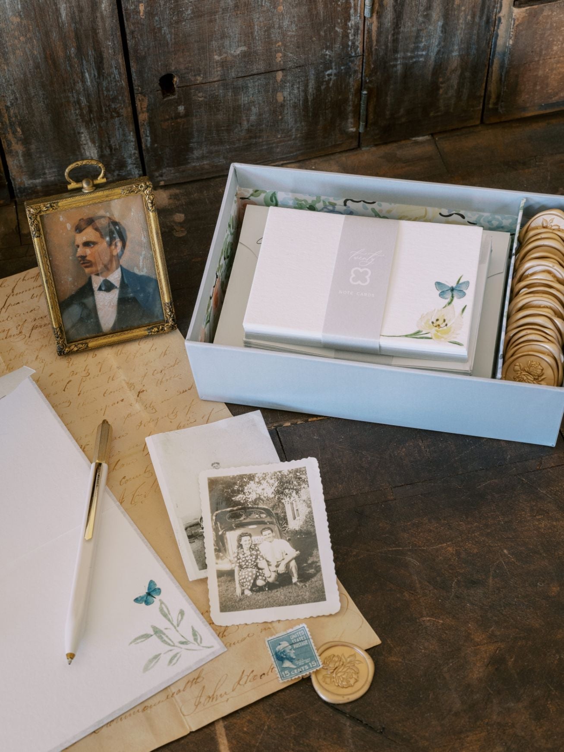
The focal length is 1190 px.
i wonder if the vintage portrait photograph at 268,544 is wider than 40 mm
yep

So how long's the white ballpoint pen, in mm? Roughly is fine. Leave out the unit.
133

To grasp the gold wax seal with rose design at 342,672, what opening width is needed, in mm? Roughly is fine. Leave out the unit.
32

